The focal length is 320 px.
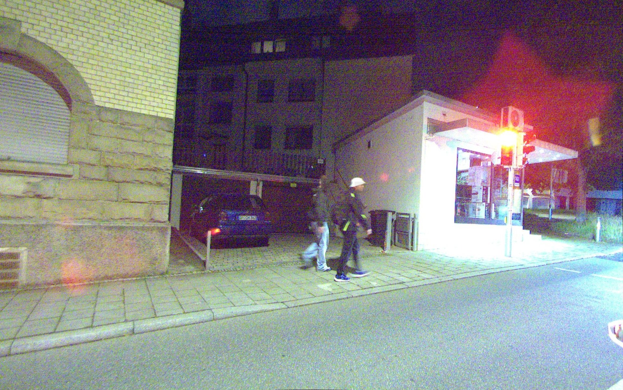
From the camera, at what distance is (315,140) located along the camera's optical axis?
18.2 metres

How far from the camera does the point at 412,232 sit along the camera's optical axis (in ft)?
29.1

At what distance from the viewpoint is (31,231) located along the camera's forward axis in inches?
183

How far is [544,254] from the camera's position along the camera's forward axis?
8.63m

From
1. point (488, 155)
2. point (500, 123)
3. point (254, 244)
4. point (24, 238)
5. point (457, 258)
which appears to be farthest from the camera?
point (500, 123)

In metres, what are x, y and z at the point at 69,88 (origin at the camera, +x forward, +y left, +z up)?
(4.90, 3.74, 1.60)

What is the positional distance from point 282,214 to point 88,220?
8.49 m

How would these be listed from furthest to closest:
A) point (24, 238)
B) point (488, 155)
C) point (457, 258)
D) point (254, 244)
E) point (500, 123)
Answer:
point (500, 123)
point (488, 155)
point (254, 244)
point (457, 258)
point (24, 238)

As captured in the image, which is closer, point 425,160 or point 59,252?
point 59,252

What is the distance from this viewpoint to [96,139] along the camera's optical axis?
16.8ft

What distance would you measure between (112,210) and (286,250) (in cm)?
397

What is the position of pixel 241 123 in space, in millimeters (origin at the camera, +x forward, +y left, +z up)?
(19258, 4340, 4250)

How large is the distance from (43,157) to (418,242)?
8309 mm

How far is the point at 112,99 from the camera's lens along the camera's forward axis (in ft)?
17.1

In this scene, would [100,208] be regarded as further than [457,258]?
No

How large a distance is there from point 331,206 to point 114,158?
3.64 metres

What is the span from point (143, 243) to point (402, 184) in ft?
23.5

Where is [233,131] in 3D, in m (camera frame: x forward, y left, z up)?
(19.04, 4.80, 3.77)

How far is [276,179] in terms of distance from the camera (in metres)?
13.0

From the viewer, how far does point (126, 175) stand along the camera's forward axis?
5.31 metres

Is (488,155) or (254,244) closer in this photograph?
(254,244)

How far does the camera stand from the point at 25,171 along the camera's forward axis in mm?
4686

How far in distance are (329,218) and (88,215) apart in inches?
152
